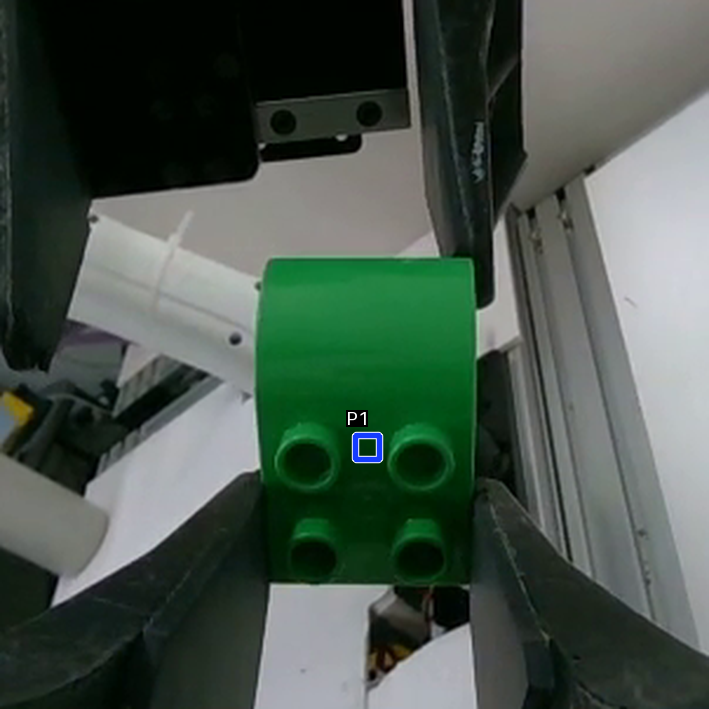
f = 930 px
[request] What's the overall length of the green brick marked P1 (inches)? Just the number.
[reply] 2
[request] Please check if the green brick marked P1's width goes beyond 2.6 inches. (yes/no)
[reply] no
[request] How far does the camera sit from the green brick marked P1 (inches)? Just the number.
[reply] 5
